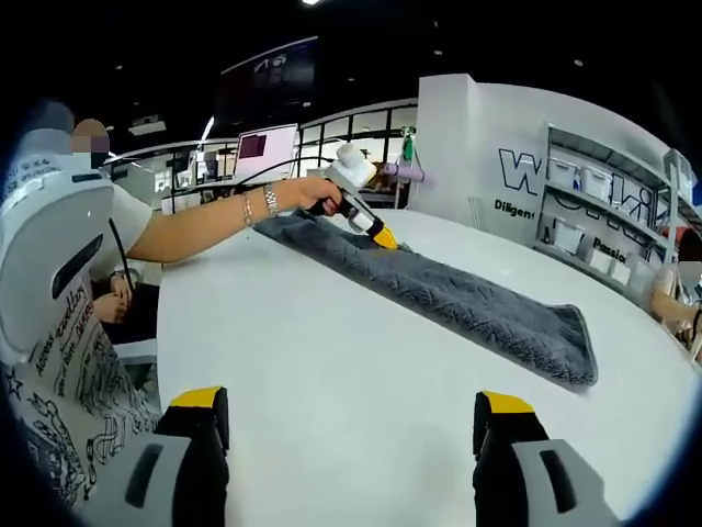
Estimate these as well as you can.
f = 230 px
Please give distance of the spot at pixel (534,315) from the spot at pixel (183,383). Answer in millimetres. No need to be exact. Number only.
397
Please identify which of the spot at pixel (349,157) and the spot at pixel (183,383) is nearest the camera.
spot at pixel (183,383)
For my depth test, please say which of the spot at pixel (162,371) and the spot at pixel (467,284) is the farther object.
spot at pixel (467,284)
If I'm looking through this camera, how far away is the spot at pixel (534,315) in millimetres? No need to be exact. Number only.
243
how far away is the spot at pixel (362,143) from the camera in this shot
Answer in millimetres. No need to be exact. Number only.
3972
